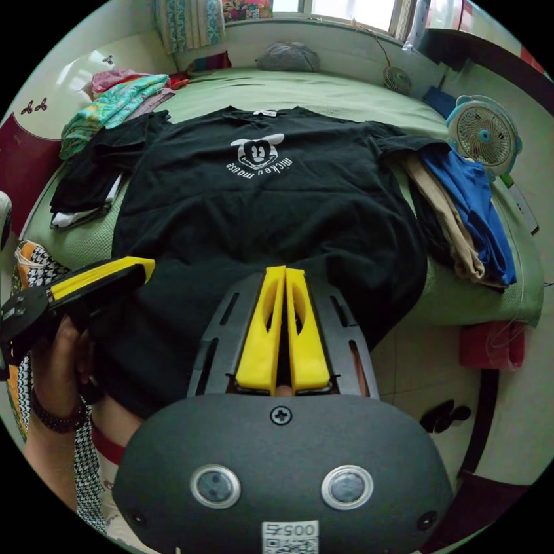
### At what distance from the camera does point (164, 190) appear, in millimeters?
~296 millimeters

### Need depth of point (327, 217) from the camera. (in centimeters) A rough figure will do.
~24 centimeters

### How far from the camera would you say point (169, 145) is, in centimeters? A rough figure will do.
~34 centimeters

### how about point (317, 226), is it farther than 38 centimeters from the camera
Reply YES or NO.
NO

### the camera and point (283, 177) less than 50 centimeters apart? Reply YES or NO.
YES

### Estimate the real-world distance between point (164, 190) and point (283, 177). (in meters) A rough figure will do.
~0.23 meters

